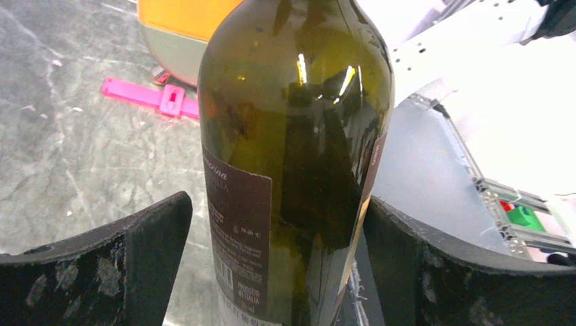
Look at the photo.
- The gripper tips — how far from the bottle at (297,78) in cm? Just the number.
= 7.9
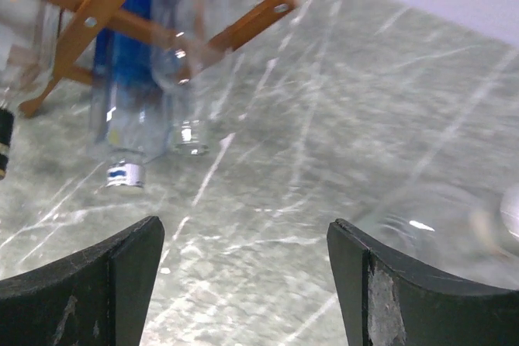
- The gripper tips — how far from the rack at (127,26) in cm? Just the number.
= 23.2
